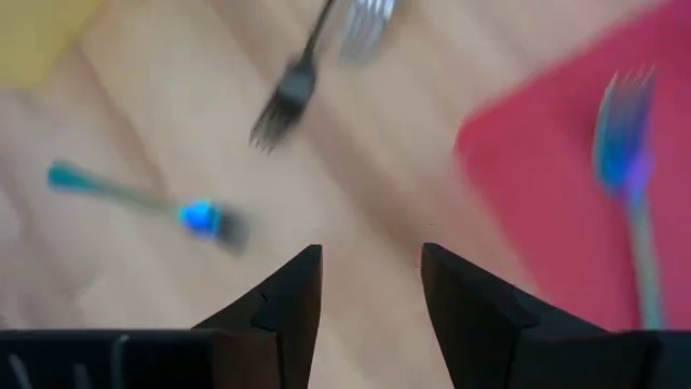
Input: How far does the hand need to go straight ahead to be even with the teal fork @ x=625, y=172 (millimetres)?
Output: 102 millimetres
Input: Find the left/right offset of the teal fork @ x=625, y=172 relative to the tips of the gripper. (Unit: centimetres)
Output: right by 15.6 centimetres
